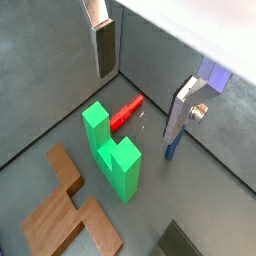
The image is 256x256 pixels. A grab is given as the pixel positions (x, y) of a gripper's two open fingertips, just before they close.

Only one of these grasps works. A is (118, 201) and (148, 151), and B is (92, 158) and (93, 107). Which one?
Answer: B

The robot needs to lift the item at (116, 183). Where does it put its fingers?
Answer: [[99, 174], [134, 139]]

